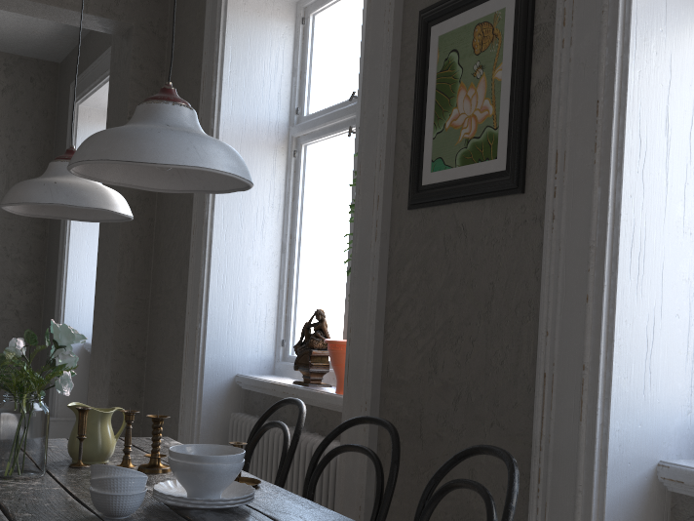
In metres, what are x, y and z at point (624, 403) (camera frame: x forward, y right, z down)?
(1.93, 0.62, 0.32)

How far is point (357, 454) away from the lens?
9.06 feet

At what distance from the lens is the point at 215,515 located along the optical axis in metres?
1.92

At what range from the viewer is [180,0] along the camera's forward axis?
484 centimetres

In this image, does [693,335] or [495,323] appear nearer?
[693,335]

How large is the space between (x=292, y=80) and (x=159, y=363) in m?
1.66

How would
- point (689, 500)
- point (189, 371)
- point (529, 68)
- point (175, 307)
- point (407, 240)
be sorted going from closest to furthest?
point (689, 500) → point (529, 68) → point (407, 240) → point (189, 371) → point (175, 307)

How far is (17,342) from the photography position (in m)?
2.31

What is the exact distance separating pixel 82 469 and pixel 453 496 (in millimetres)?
1036

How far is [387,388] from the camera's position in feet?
8.84

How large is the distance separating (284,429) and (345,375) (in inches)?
10.8

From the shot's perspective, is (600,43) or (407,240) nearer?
(600,43)

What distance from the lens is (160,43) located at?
4969 millimetres

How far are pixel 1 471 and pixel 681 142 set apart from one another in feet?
6.08

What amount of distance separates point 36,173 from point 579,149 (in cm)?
639

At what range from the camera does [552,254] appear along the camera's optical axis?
207 cm

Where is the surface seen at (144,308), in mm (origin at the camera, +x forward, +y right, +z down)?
(4865, -1140, 273)

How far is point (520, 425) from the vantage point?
2151 mm

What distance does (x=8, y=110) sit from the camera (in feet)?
24.4

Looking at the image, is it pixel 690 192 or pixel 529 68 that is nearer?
pixel 690 192

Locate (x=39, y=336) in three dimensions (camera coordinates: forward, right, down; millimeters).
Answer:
(7484, -2670, 657)

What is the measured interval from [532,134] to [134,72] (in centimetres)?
322

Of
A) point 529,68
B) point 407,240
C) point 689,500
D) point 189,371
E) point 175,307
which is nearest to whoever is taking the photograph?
point 689,500
